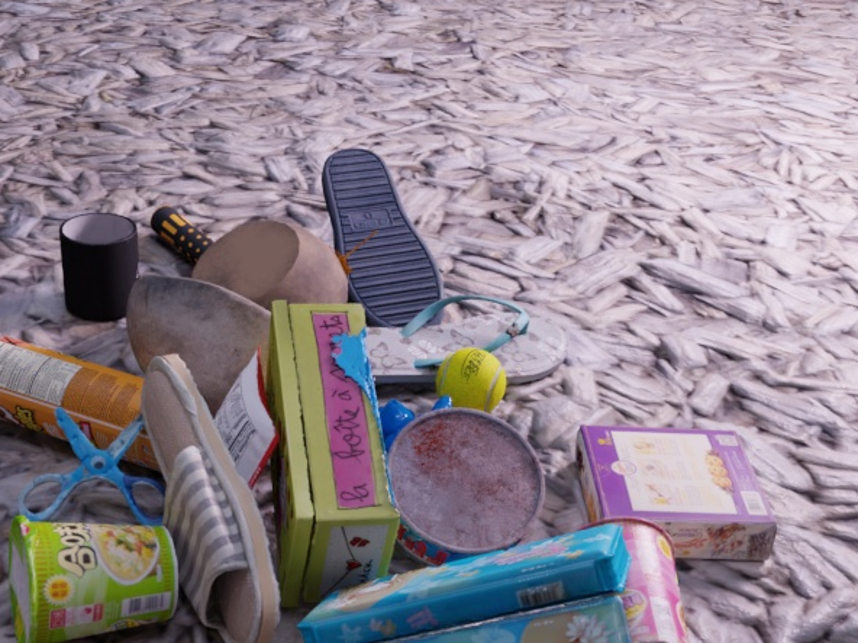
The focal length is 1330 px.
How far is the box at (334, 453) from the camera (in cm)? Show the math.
Endpoints: (315, 303), (325, 596)
True size: about 23.1 cm
Size in the image = sqrt((325 - 315)^2 + (596 - 303)^2) = 293 px
Depth = focal length * true size / size in the image = 1330 * 23.1 / 293 = 104.9 cm
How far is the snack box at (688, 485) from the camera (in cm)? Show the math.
Endpoints: (581, 491), (765, 498)
True size: about 15.8 cm
Size in the image = sqrt((765 - 581)^2 + (498 - 491)^2) = 184 px
Depth = focal length * true size / size in the image = 1330 * 15.8 / 184 = 114.2 cm
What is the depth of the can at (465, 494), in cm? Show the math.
Endpoints: (441, 406), (441, 564)
True size: about 12.7 cm
Size in the image = 564 - 406 = 158 px
Depth = focal length * true size / size in the image = 1330 * 12.7 / 158 = 106.9 cm
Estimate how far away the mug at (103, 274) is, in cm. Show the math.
Endpoints: (98, 212), (98, 321)
True size: about 11.4 cm
Size in the image = 321 - 212 = 109 px
Depth = focal length * true size / size in the image = 1330 * 11.4 / 109 = 139.1 cm
